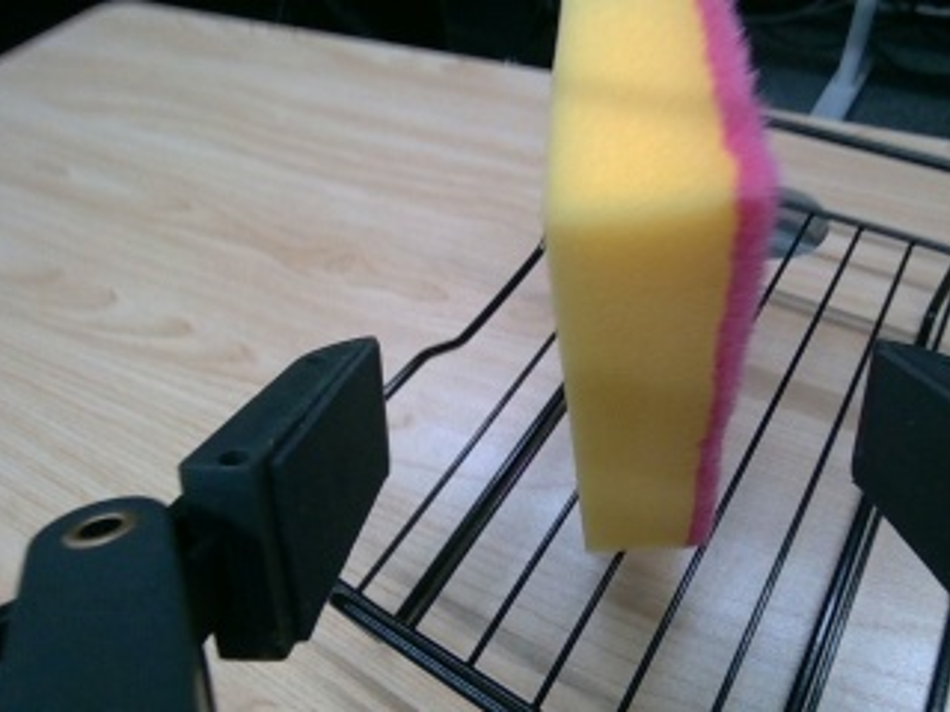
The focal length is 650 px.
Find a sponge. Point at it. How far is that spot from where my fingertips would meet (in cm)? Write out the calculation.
Where the fingertips would meet: at (620, 393), depth ~ 11.2 cm
Sponge: at (639, 298), depth ~ 8.9 cm
Ahead = object depth - fingertip depth = 8.9 - 11.2 = -2.3 cm
Right of the fingertips ~ 0.1 cm
Down from the fingertips ~ -1.4 cm
Straight-line distance = sqrt(ahead**2 + right**2 + down**2) = sqrt((-2.3)**2 + 0.1**2 + (-1.4)**2) = 2.7 cm
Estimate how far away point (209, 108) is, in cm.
39.5
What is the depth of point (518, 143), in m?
0.339
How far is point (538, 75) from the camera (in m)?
0.382
